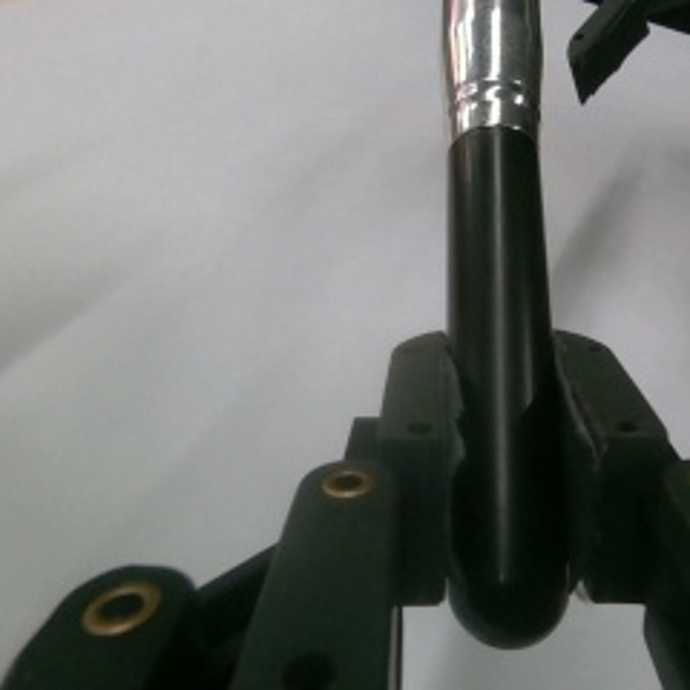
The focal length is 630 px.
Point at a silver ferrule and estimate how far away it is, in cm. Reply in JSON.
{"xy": [493, 35], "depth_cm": 11.5}
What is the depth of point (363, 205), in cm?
28.7
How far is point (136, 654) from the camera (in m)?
0.052
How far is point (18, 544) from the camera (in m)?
0.162
